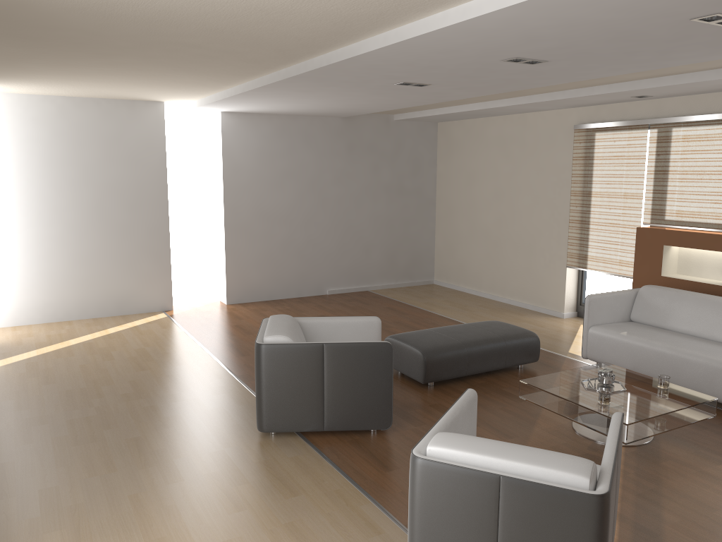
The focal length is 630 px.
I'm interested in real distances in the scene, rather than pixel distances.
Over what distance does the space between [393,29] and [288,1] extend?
32.2 inches

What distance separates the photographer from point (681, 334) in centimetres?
547

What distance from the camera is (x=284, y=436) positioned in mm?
4222

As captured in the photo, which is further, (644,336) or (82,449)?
(644,336)

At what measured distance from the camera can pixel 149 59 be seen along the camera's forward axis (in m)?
4.71

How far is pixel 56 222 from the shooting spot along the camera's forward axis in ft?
23.7

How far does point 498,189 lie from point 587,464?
6.55m

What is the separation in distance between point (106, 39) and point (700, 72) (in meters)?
4.57

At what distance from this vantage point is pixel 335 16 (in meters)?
3.37

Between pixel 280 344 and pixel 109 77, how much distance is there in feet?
10.7

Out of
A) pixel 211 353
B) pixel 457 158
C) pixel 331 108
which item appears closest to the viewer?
pixel 211 353

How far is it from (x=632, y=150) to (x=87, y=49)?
17.4 feet

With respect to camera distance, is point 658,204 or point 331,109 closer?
point 658,204

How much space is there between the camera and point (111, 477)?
12.0 feet

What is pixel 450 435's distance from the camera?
8.39 feet

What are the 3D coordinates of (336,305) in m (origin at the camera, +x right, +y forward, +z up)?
(-0.33, 8.36, -0.46)

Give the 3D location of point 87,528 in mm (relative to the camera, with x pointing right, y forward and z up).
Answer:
(-1369, 3124, -1288)

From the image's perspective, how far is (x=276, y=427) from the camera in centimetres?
415

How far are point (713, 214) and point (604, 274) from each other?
1.65 m

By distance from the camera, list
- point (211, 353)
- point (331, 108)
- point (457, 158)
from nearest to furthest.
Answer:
point (211, 353) → point (331, 108) → point (457, 158)

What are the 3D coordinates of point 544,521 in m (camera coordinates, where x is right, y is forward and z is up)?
(0.67, 2.27, -0.91)

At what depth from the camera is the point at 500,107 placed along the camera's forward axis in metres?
7.32
